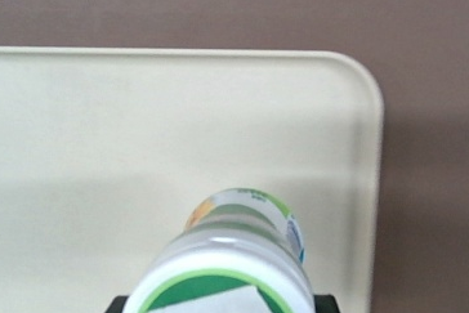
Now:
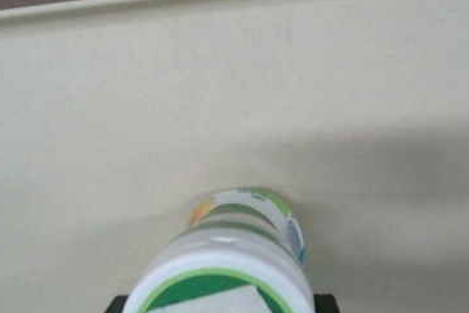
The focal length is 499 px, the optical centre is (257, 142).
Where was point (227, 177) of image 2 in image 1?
[79, 176]
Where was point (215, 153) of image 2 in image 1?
[72, 159]
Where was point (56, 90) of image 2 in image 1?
out of view
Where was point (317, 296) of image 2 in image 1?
on the gripper
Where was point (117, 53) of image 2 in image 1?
[7, 81]
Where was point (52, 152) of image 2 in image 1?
out of view
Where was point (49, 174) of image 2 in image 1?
out of view
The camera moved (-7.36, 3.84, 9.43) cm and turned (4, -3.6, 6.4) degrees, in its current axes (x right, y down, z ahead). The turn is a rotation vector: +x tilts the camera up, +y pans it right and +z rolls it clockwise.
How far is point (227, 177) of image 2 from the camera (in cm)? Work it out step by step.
In image 1: (79, 176)
Lens distortion: small
Without the rotation = (79, 176) rotated by (-4, 3.6, -6.4) degrees = (119, 228)
Parallax in x = 119 - 227 = -108 px
Pixels from centre = 119 - 257 = -138 px
Depth = (focal length * move right - pixels from centre * move ahead) / parallax = (499 * (-7.36) - (-138) * 9.43) / (-108) = (-3672.64 - (-1301.34)) / (-108) = -2371.3 / (-108) = 22.0 cm
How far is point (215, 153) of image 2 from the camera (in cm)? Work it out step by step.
In image 1: (72, 159)
Lens distortion: small
Without the rotation = (72, 159) rotated by (-4, 3.6, -6.4) degrees = (111, 212)
Parallax in x = 111 - 215 = -104 px
Pixels from centre = 111 - 257 = -146 px
Depth = (focal length * move right - pixels from centre * move ahead) / parallax = (499 * (-7.36) - (-146) * 9.43) / (-104) = (-3672.64 - (-1376.78)) / (-104) = -2295.86 / (-104) = 22.1 cm
